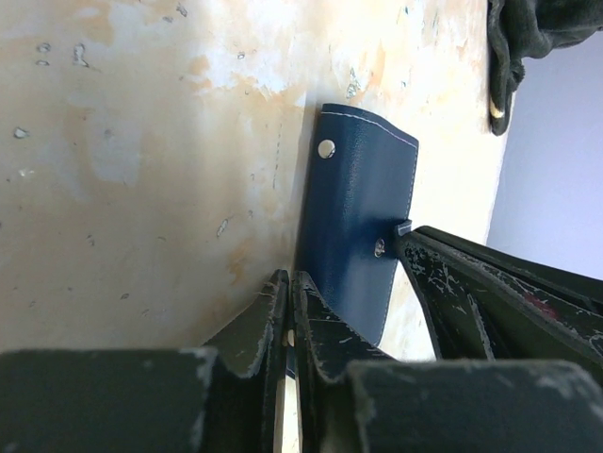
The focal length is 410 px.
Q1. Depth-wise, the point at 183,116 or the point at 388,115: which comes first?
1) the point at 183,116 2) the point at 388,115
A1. 1

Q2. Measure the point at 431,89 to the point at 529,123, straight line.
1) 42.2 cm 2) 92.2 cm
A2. 1

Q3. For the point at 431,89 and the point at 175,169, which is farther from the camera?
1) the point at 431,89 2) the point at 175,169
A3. 1

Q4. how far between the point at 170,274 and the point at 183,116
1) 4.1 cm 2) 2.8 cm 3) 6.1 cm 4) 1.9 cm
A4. 1

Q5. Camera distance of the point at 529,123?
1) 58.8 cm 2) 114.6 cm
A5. 1

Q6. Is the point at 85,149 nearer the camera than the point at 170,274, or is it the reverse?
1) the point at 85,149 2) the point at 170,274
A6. 1

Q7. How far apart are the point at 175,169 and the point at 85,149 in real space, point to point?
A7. 2.4 cm

